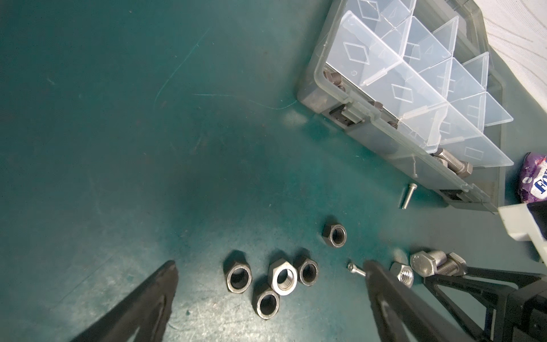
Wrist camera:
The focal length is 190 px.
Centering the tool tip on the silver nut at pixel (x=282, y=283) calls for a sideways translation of 0.012m to the right.
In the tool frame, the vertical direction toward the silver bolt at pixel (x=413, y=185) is down.
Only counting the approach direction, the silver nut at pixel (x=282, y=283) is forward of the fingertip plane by 0.048m.
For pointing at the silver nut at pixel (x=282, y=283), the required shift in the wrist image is down.
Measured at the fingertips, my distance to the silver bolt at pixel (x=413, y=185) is 0.249m.
